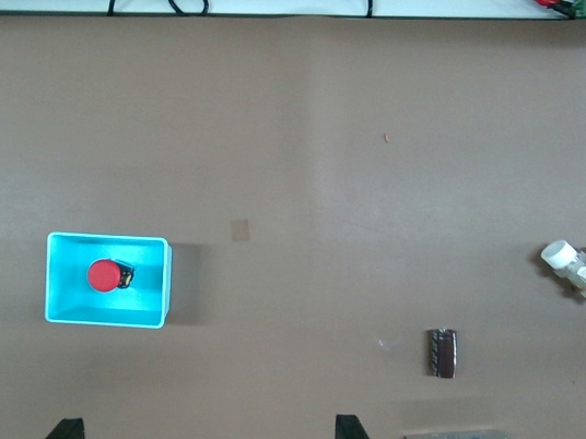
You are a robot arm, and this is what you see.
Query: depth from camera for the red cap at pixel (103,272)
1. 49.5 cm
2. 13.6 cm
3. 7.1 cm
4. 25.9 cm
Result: 1
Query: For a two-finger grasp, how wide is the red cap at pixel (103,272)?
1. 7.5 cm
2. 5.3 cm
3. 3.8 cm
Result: 3
